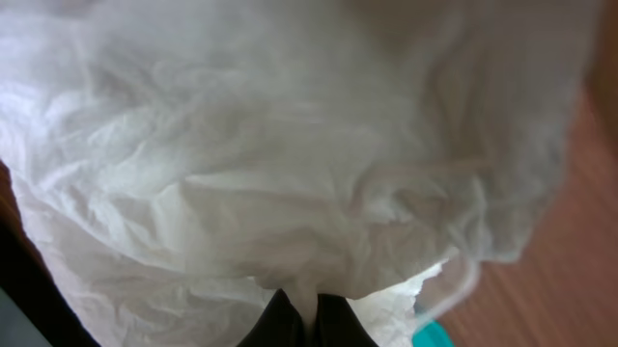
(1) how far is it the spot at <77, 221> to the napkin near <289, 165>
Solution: 15.7 centimetres.
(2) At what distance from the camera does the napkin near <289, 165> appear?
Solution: 24.9 centimetres.
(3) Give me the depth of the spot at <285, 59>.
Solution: 24.8 centimetres.
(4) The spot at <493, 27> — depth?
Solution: 28.7 centimetres.
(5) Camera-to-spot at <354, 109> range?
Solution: 26.6 centimetres.
